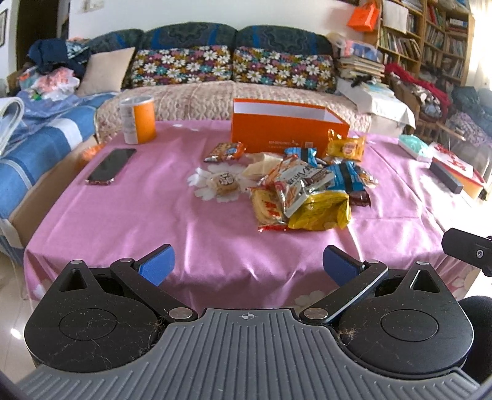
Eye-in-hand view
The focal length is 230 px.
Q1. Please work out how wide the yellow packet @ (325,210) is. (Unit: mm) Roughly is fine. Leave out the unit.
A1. 59

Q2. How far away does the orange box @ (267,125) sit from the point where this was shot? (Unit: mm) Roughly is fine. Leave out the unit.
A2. 499

